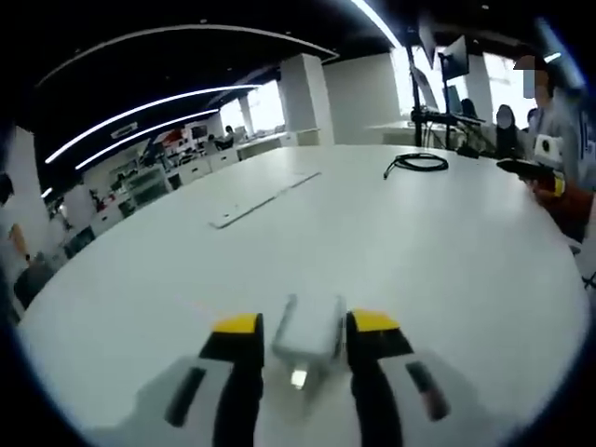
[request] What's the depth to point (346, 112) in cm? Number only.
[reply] 428.4
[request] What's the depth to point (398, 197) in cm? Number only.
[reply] 29.4
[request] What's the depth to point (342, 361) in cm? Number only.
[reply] 10.3
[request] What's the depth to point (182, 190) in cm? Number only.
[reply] 70.7
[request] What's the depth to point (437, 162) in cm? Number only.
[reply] 44.5
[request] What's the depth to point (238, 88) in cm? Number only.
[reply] 452.4
